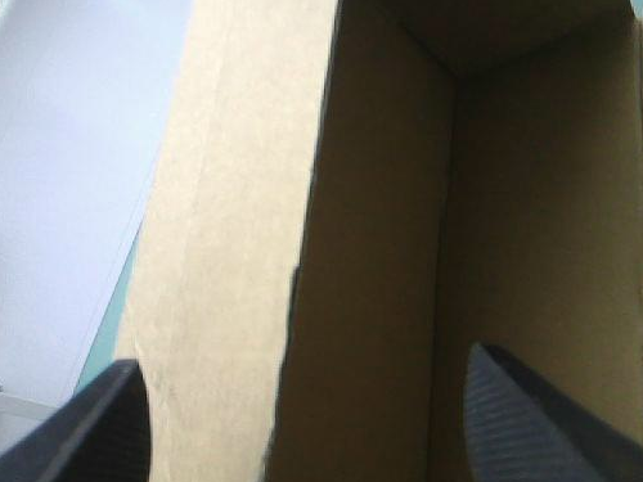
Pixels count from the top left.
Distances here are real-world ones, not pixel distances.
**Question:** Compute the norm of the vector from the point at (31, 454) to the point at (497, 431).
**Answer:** approximately 6.9 cm

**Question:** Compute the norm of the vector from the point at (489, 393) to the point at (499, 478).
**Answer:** approximately 1.3 cm

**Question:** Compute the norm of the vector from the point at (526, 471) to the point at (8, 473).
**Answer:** approximately 7.0 cm

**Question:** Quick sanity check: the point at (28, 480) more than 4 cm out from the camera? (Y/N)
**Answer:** Y

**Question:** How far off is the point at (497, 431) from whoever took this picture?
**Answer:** approximately 10.3 cm

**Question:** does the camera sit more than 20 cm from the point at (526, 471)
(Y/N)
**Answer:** N

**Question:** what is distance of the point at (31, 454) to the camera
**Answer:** approximately 8.3 cm

